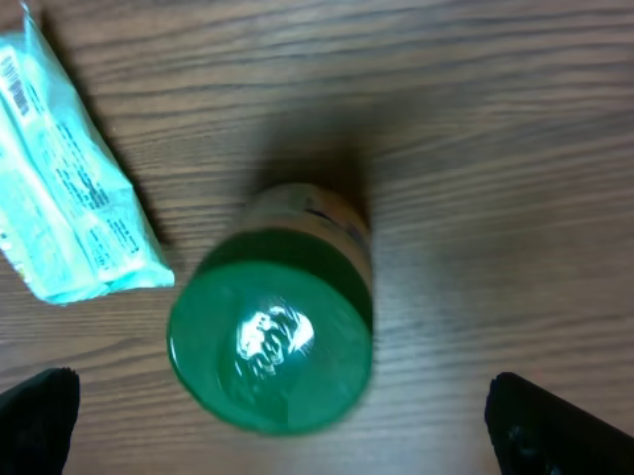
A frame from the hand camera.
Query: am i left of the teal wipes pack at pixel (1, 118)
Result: No.
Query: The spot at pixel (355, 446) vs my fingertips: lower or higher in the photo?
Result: Lower.
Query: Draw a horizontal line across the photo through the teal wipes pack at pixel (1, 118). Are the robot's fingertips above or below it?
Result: Below.
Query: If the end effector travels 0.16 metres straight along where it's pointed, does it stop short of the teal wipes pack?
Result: No.
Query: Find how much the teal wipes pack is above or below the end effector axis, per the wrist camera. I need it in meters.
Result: 0.041 metres up.
